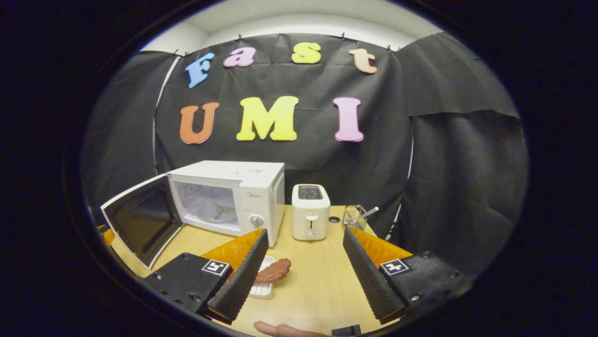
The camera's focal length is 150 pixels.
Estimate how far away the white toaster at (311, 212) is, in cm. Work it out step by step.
Physical span ~ 12.3 cm
Edges: (291, 212), (329, 212)
Span in pixels = 329 - 291 = 38 px
Distance from the camera = focal length * physical span / span in pixels = 150 * 12.3 / 38 = 48.6 cm
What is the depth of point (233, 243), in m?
0.101
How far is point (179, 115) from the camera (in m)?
0.705
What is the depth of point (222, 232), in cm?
44.9
